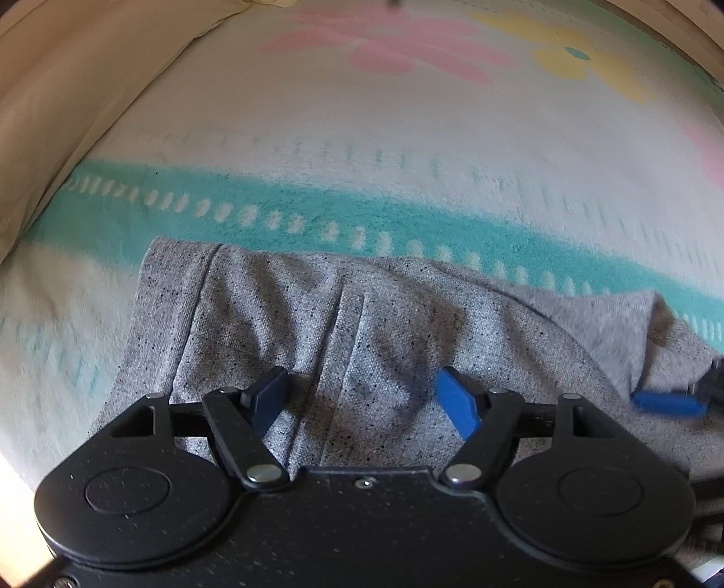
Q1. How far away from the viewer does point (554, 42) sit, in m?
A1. ~0.359 metres

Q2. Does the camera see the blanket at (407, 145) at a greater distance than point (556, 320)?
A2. Yes

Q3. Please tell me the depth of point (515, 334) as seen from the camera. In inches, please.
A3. ~6.0 inches

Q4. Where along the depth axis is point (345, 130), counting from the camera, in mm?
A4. ~235 millimetres

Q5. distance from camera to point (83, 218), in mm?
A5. ~194 millimetres

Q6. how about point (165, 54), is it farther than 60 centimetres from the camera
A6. No

